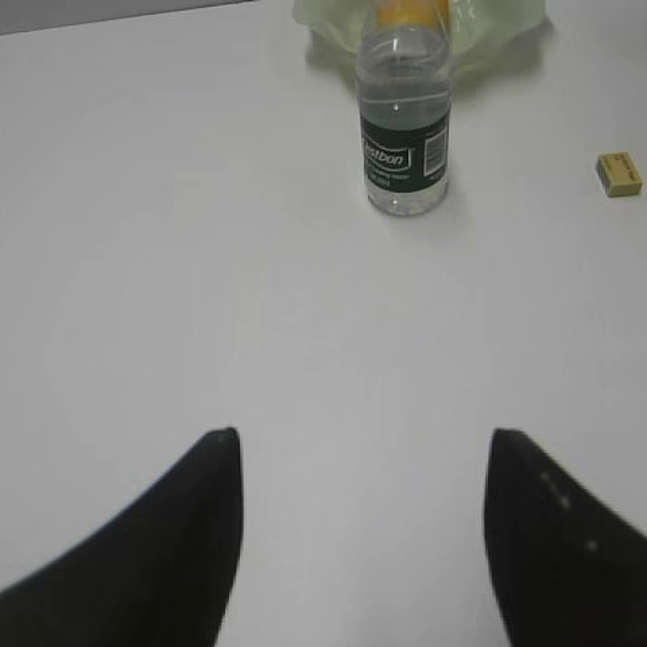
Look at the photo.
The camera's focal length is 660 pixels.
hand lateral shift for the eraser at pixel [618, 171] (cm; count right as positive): 18.2
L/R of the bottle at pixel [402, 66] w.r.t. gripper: right
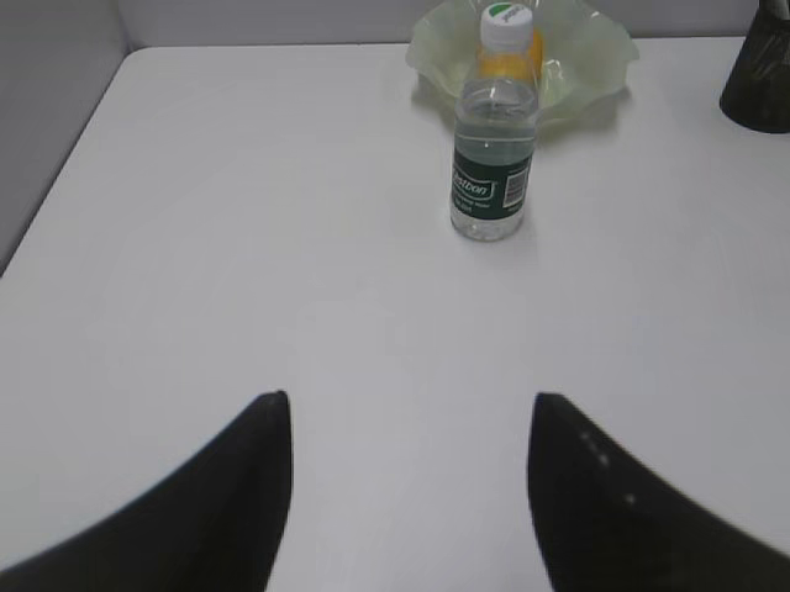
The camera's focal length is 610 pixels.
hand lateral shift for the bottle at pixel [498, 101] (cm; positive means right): 6.3
